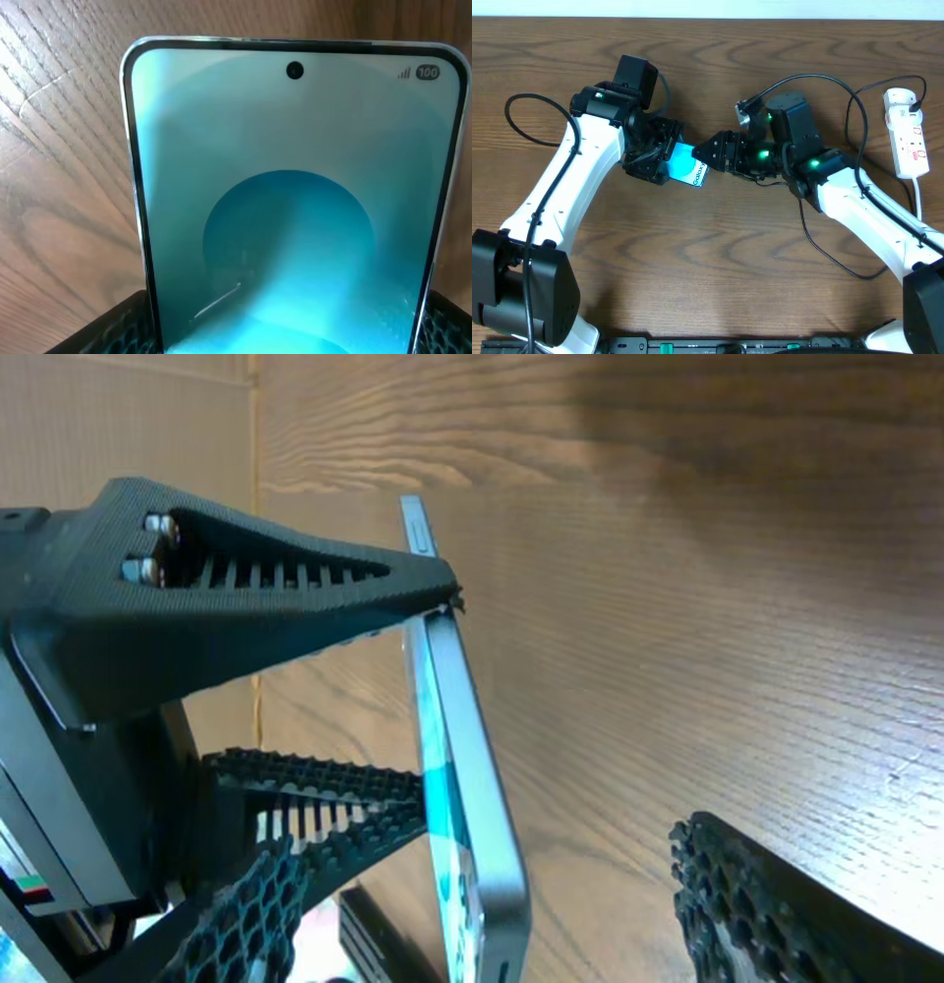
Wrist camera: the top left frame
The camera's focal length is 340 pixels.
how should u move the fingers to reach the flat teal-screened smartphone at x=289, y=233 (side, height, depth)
Right 0.00 meters, then up 0.03 meters, then back 0.00 meters
